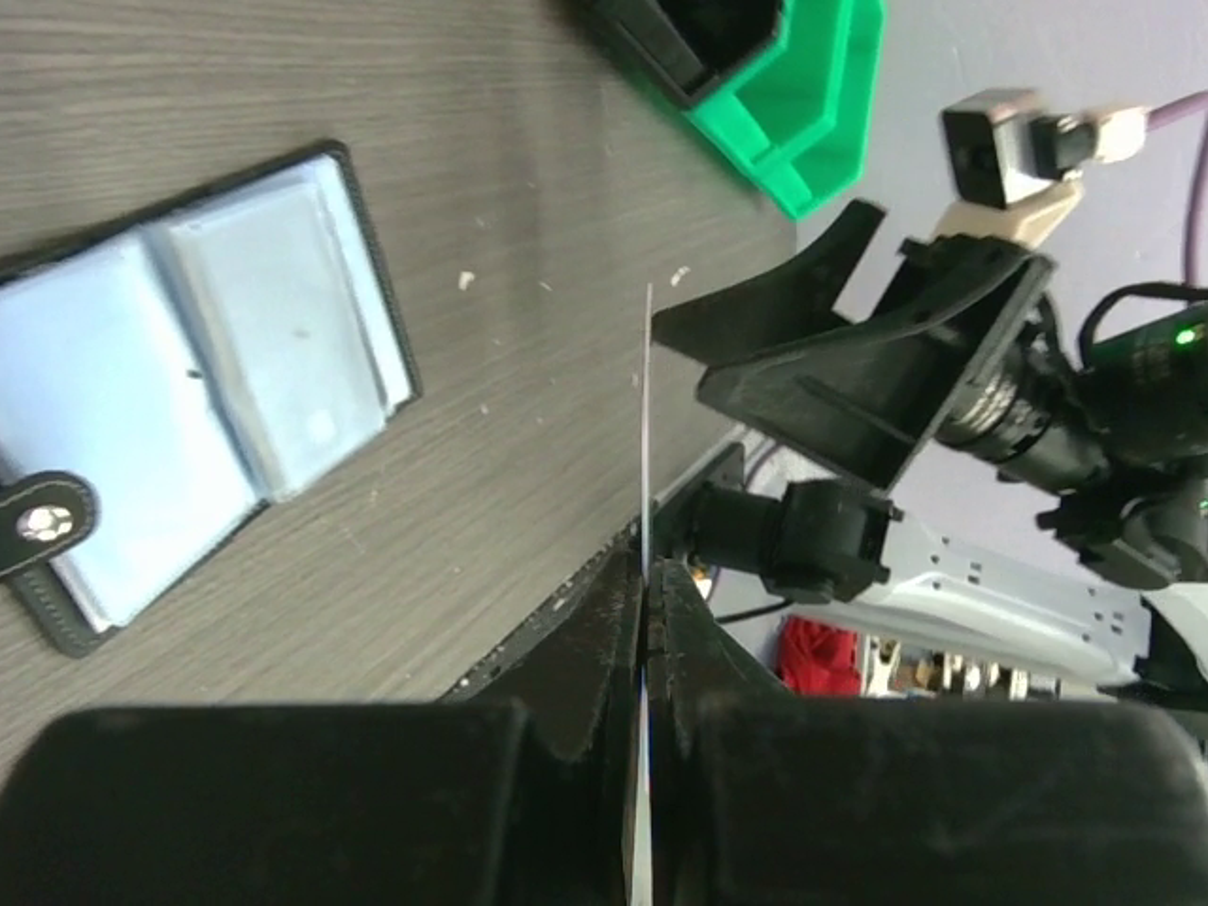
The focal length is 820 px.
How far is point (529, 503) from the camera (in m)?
0.440
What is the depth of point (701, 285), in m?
0.605
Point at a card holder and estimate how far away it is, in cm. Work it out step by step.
Location: (127, 387)
Edges: (74, 236), (201, 561)
Span in pixels = √((201 - 74)² + (561 - 236)²) = 349 px
True span ≈ 9.9 cm
Distance = focal length × true span / span in pixels = 820 × 9.9 / 349 = 23.3 cm
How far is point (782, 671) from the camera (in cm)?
93.1
